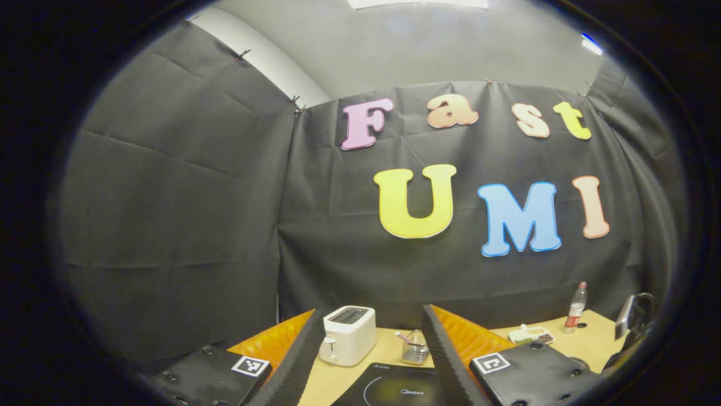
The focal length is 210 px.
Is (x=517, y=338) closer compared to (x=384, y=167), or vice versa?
(x=517, y=338)

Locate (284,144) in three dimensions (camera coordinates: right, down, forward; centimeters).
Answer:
(-45.6, -40.8, 117.2)

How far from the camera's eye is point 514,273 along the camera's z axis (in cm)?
62.0

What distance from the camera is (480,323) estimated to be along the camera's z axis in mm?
616

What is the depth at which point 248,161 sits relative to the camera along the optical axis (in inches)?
35.52

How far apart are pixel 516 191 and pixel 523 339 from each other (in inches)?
26.25

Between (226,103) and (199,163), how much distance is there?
1.253ft

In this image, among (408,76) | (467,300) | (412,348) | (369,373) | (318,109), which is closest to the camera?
(369,373)

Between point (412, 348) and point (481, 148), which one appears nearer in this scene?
point (412, 348)

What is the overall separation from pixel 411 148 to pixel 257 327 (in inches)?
46.13

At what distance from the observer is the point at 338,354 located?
0.457m

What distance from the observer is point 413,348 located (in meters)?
0.471

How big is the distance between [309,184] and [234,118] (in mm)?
557

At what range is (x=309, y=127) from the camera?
1.216m

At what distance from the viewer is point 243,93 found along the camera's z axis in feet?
2.777

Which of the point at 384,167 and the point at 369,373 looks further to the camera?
the point at 384,167

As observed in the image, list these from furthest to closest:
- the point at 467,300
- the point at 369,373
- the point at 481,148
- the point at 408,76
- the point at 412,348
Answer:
the point at 408,76
the point at 481,148
the point at 467,300
the point at 412,348
the point at 369,373

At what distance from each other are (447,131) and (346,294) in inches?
38.14

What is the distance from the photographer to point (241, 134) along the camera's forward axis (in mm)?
866

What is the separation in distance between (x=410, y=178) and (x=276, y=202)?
0.685 metres

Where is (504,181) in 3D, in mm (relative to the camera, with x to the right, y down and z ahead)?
(602, -114, 733)

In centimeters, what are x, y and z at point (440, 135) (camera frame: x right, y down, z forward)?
(36.7, -36.5, 89.2)

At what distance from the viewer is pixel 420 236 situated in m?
0.807
